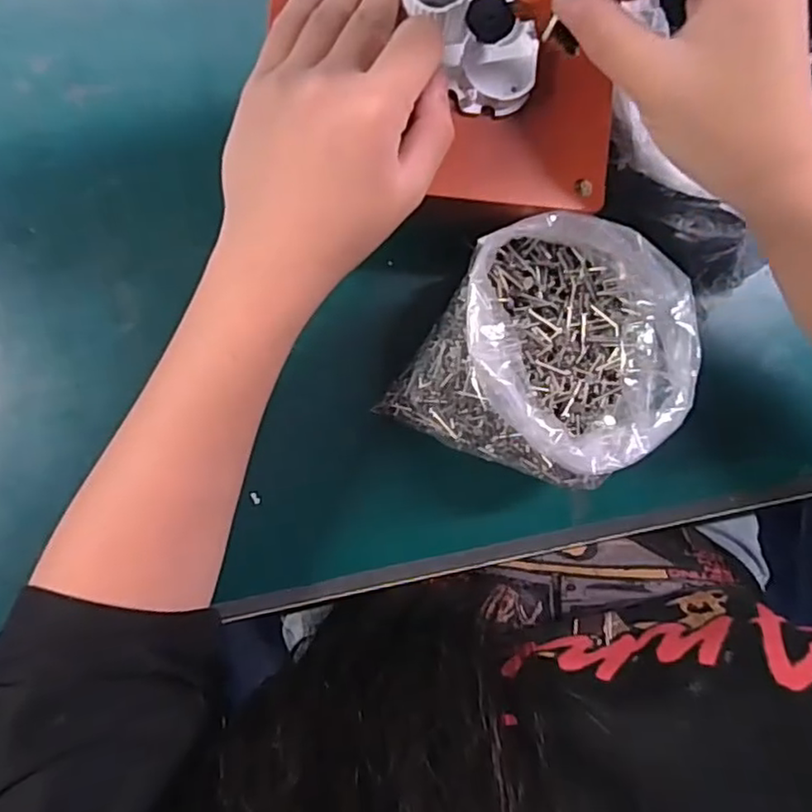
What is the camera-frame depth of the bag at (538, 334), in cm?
31.6
